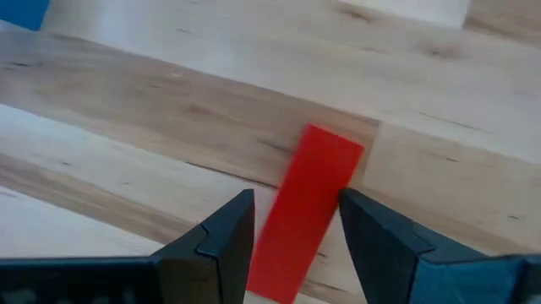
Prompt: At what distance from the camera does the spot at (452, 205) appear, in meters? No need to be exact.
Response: Roughly 0.12 meters.

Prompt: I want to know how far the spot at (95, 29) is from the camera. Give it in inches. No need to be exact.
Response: It's roughly 5 inches from the lens.

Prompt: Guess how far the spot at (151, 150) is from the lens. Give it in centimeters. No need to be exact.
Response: The spot at (151, 150) sits about 14 centimeters away.

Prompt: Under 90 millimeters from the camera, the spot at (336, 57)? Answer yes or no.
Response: no

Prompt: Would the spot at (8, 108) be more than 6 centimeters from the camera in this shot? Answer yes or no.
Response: yes

